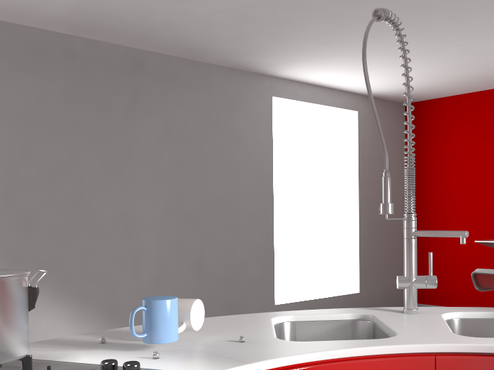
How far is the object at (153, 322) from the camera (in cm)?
141.6
